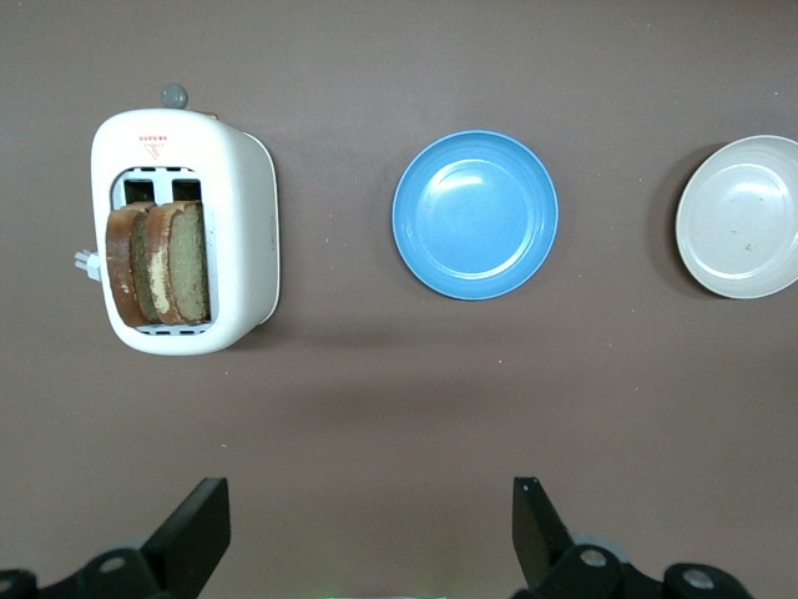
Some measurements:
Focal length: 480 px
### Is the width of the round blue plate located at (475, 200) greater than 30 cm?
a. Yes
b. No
b.

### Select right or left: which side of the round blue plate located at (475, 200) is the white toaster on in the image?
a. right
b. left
b.

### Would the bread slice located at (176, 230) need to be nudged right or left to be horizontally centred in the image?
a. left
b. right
b.

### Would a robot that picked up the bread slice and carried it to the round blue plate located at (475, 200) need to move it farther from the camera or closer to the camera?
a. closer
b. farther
b.

